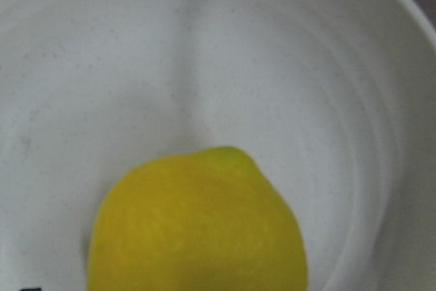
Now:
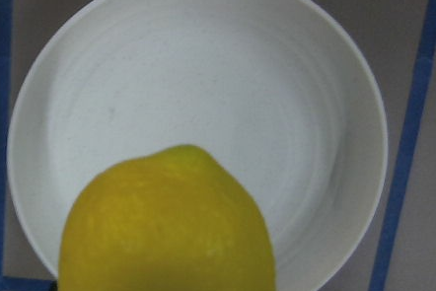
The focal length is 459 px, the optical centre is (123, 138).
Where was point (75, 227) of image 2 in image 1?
moved
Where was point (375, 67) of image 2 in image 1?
out of view
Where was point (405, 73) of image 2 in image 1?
out of view
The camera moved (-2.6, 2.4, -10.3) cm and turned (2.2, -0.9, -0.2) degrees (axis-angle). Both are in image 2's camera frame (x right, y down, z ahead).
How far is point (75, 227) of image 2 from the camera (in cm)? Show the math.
Match in image 1: it moved, so can't triangulate
Estimated depth ~ 13.2 cm
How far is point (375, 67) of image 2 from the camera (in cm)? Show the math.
Match in image 1: out of view, so can't triangulate
Estimated depth ~ 26.9 cm
